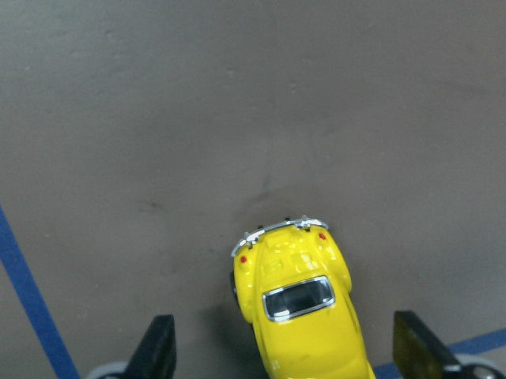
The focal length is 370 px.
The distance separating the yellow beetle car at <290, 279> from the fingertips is 3.5 centimetres.
